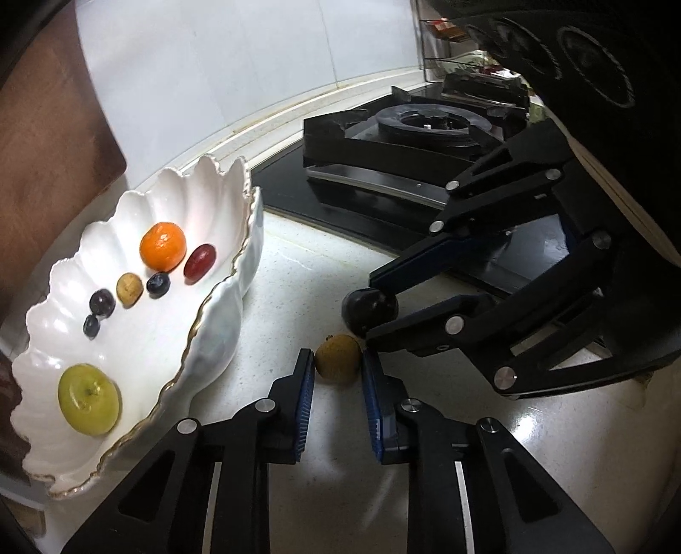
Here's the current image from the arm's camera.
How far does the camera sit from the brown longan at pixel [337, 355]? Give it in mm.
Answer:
116 mm
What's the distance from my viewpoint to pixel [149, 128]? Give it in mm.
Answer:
206 mm
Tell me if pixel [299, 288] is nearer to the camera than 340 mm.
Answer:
Yes
